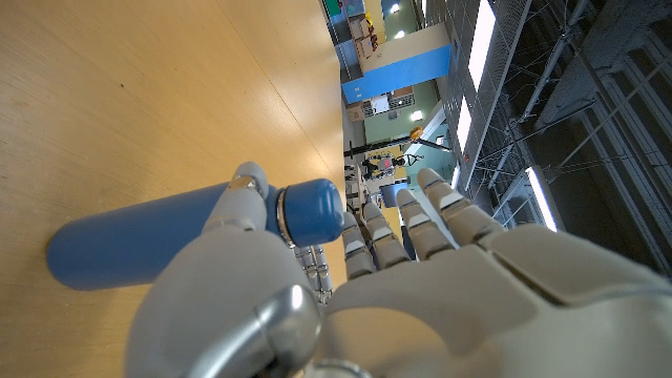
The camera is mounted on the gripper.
(1) Is point (490, 30) farther from the camera than the cap at (311, 207), or is it the other way around?
Solution: point (490, 30)
(2) Range to point (445, 117) (m)? Round it.
Solution: 5.4 meters
(3) Estimate the distance from the camera to point (438, 97). Report lengths in m. Round it.
Solution: 5.4 meters
(4) Need depth of point (492, 87) from the camera. Report lengths in m. Round it.
Solution: 3.6 meters
(5) Find the distance between point (492, 87) and the cap at (311, 207). Report lengths in m. Round it.
Solution: 4.5 meters
